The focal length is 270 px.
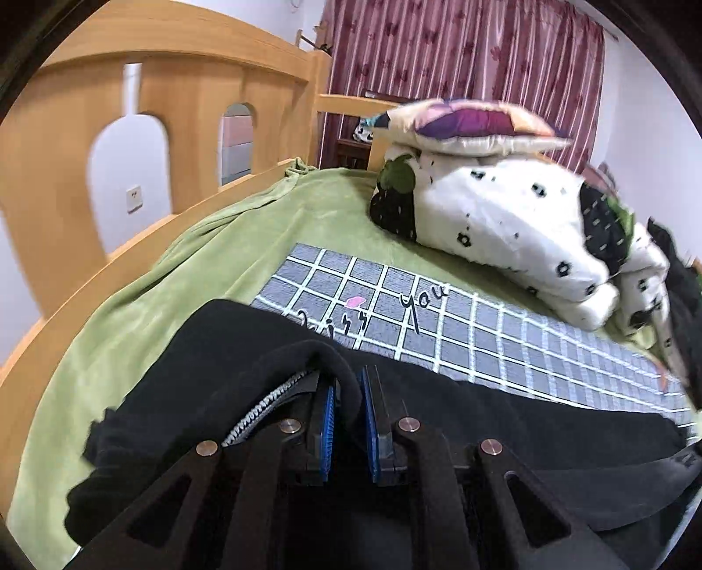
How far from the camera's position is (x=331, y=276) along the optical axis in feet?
1.105

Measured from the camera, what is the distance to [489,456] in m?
0.060

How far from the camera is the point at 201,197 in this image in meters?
0.372

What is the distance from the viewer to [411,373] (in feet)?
0.779

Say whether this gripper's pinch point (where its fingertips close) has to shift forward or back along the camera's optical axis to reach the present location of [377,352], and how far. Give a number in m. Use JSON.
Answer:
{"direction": "forward", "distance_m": 0.139}

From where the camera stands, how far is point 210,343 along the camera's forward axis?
223 millimetres

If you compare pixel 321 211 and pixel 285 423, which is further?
pixel 321 211

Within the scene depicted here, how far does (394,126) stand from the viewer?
0.447m

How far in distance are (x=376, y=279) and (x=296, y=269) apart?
0.102 m

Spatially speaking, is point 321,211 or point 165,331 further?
point 321,211

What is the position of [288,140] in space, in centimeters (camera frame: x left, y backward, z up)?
(16.3, -63.7, 45.5)

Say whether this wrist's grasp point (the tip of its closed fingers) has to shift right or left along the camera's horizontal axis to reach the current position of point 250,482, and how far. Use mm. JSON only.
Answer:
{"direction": "left", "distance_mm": 23}

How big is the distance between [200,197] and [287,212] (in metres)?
0.172

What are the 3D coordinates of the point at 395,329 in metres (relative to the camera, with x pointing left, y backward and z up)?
(-0.054, -0.297, -0.027)

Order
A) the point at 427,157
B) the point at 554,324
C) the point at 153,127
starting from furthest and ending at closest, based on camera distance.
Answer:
the point at 153,127 > the point at 427,157 > the point at 554,324

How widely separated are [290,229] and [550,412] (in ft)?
1.463

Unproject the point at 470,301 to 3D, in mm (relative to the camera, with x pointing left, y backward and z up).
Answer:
(-164, -333, 5)

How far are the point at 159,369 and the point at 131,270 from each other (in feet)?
0.545

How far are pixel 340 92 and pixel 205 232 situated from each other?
1.878 metres

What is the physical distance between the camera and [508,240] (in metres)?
0.331

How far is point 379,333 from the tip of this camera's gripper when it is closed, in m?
0.162

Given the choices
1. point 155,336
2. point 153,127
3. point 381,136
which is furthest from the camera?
point 153,127

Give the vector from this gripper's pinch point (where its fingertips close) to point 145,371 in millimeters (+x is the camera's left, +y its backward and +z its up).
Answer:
(194, -71, -30)

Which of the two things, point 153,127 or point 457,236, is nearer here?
point 457,236

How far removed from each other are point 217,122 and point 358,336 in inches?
16.03

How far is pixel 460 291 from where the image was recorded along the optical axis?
339mm

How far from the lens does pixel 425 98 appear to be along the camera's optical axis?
1462 mm
